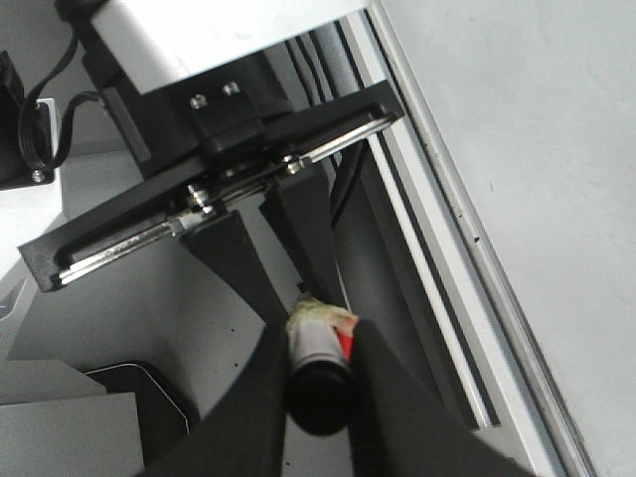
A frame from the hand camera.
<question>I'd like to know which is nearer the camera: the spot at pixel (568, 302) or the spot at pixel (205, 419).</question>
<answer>The spot at pixel (205, 419)</answer>
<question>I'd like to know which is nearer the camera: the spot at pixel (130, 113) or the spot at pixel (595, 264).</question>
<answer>The spot at pixel (130, 113)</answer>
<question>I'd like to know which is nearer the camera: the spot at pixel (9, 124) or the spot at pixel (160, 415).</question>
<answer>The spot at pixel (9, 124)</answer>
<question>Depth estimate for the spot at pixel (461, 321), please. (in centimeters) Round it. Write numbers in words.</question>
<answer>Thirty-six centimetres</answer>
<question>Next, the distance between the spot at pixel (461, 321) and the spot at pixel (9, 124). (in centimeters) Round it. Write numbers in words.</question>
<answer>Thirty-five centimetres</answer>
